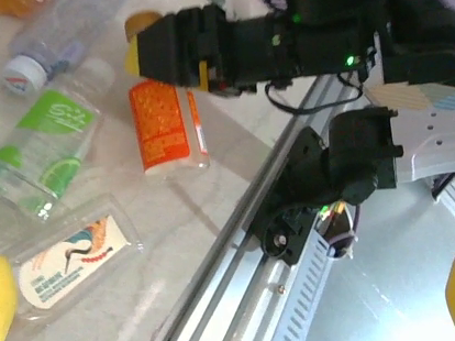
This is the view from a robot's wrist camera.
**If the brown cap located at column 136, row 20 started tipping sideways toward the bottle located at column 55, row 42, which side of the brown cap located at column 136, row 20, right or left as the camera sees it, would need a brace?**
left

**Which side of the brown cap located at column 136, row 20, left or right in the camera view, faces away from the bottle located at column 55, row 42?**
right

